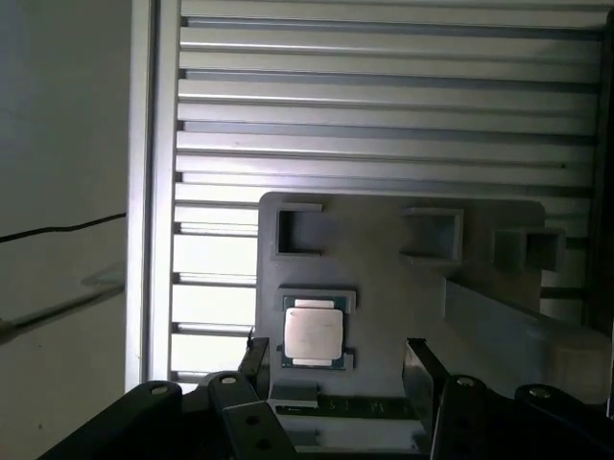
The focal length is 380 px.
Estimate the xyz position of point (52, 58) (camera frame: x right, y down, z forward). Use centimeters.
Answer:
(-75.9, -52.2, 111.3)

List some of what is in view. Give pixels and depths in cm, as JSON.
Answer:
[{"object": "cpu", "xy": [313, 334], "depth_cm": 27.5}]

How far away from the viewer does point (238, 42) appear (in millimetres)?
289

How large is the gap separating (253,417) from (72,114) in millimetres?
1300

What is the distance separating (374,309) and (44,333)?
123.3cm

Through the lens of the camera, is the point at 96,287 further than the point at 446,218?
Yes

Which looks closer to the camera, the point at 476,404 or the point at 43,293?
the point at 476,404

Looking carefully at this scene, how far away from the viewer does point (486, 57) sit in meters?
0.29

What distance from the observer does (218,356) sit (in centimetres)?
29.9

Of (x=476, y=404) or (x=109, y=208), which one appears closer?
(x=476, y=404)

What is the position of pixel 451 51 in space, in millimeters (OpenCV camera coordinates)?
(109, -140, 286)

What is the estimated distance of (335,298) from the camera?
28.0 centimetres

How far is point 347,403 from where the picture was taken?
0.933ft

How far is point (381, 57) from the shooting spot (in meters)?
0.29

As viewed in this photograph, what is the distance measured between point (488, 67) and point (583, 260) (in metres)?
0.17

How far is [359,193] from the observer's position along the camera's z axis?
0.29 m

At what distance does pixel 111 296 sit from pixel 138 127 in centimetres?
99.6

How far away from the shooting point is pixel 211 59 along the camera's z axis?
0.951 ft
